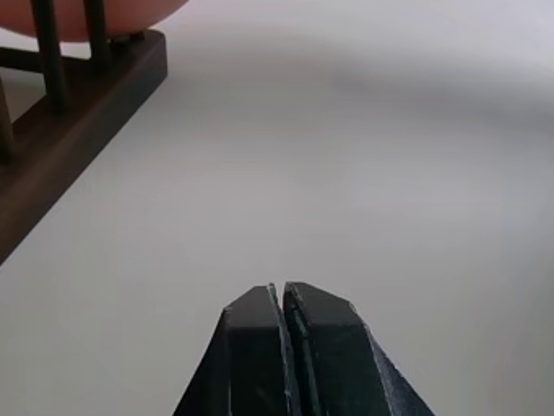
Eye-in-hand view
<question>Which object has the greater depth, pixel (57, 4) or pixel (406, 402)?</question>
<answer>pixel (57, 4)</answer>
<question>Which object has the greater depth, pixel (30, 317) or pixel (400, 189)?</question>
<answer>pixel (400, 189)</answer>
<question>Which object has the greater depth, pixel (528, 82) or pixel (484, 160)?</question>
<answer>pixel (528, 82)</answer>
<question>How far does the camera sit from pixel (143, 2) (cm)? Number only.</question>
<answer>26.9</answer>
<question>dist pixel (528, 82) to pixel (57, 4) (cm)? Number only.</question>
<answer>22.4</answer>
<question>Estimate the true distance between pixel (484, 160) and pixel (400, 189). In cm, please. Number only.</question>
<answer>4.5</answer>
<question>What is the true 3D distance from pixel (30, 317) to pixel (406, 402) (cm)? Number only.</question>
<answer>13.5</answer>
